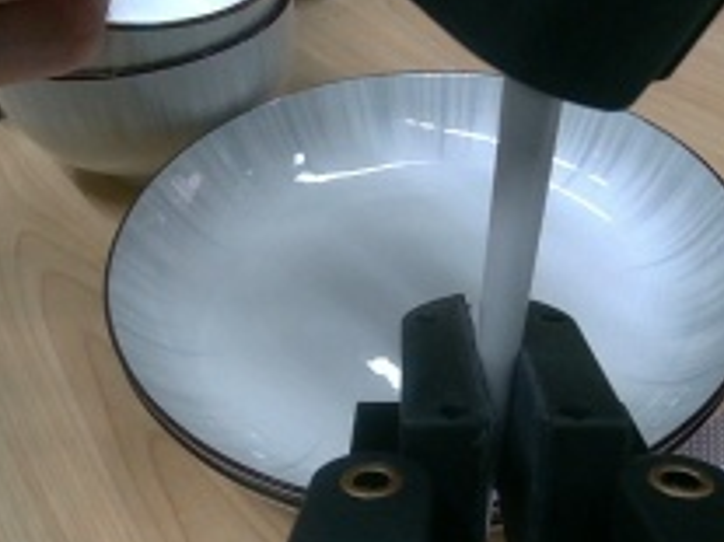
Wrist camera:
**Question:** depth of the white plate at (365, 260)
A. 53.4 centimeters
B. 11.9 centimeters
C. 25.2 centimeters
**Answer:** C

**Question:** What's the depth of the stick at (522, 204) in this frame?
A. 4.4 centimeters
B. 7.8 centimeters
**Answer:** B

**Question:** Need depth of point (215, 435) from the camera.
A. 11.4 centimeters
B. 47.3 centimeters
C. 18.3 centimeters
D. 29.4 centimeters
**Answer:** C

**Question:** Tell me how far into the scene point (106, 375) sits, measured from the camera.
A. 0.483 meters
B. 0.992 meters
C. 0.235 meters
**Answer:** C

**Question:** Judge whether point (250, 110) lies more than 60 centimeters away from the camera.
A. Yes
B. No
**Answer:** B

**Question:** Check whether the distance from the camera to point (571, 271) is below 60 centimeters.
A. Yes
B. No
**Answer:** A

